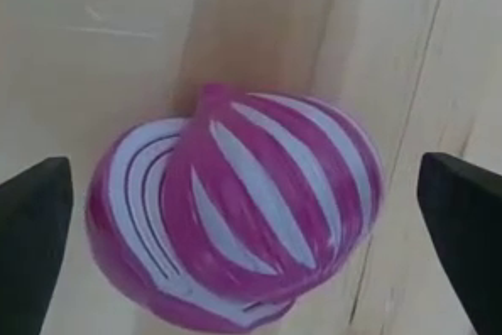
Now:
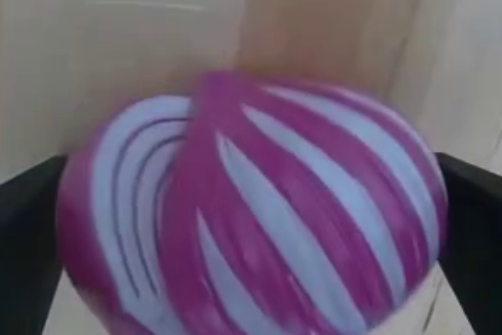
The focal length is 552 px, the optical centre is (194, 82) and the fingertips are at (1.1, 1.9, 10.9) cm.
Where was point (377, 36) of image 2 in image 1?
[295, 57]
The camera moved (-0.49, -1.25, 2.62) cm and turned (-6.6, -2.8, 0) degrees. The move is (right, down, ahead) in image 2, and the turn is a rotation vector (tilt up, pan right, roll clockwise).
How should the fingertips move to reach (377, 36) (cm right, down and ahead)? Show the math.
Match in image 1: (295, 57)
Lens distortion: small
Without the rotation = (295, 57) rotated by (6.6, 2.8, 0) degrees = (325, -8)
Parallax in x = 325 - 377 = -52 px
Pixels from centre = 325 - 194 = 131 px
Depth = (focal length * move right - pixels from centre * move ahead) / parallax = (552 * (-0.49) - 131 * 2.62) / (-52) = (-270.48 - 343.22) / (-52) = -613.7 / (-52) = 11.8 cm
Right of the camera = (x - centre x) * depth / focal length = (377 - 194) * 11.8 / 552 = 3.9 cm
Down from the camera = (y - centre y) * depth / focal length = (36 - 82) * 11.8 / 552 = -1.0 cm
From the fingertips = (right, down, depth) - fingertips = (3.9, -1.0, 11.8) - (1.1, 1.9, 10.9) = (2.8, -2.9, 0.9) cm
If I closed now, would that point be between the fingertips? no
